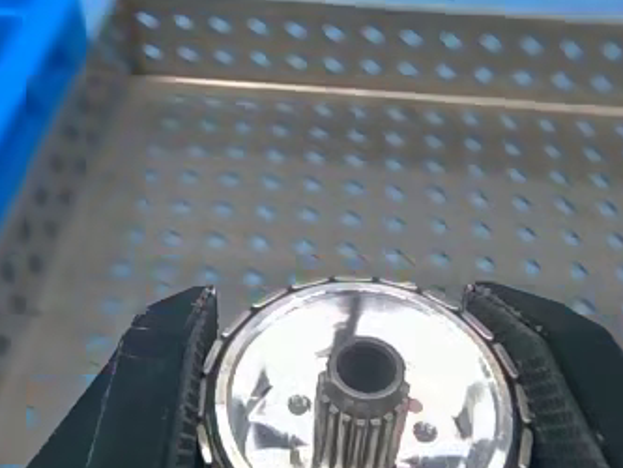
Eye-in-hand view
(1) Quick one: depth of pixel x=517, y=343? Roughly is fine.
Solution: 84 mm
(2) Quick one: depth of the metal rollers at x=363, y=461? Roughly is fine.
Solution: 74 mm
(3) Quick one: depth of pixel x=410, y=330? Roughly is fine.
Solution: 83 mm
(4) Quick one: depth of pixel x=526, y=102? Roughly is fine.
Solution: 304 mm
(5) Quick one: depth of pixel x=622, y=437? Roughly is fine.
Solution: 68 mm
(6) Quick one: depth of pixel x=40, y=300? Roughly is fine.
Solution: 234 mm
